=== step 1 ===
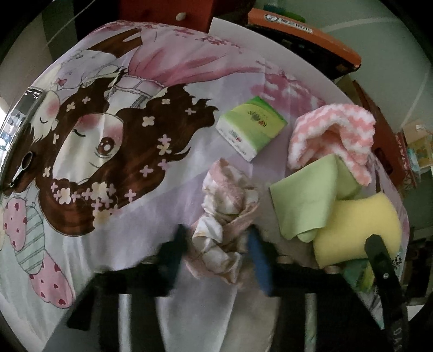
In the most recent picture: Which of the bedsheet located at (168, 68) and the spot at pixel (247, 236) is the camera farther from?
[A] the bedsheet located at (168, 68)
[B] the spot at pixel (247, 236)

A

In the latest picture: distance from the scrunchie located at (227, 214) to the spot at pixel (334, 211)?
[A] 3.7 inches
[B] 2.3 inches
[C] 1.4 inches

A

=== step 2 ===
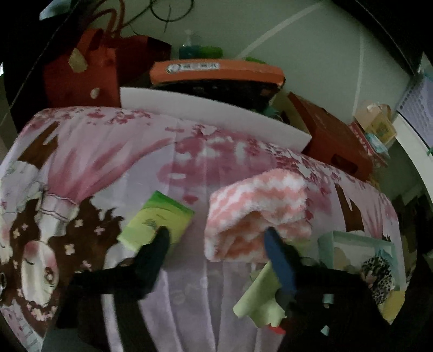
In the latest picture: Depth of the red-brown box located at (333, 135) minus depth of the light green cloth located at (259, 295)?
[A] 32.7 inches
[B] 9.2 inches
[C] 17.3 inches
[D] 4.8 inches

B

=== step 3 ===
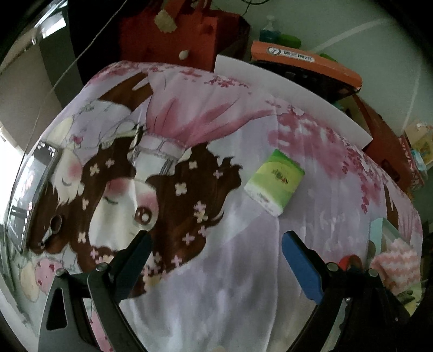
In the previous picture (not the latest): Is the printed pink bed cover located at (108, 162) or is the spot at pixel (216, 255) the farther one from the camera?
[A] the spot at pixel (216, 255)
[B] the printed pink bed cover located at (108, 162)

B

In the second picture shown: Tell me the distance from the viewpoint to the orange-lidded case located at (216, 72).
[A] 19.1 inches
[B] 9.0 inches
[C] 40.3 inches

B

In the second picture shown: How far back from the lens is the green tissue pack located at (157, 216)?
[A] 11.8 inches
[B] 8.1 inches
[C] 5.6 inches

C

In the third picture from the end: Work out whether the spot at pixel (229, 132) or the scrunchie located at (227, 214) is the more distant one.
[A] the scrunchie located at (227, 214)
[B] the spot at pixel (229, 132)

B

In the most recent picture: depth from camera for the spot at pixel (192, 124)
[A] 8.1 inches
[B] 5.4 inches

A

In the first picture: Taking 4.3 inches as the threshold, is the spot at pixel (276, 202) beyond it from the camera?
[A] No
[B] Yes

B

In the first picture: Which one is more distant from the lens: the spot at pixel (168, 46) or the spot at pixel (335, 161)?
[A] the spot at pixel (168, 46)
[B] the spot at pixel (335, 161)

A

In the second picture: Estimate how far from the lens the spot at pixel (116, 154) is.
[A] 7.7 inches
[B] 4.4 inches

A

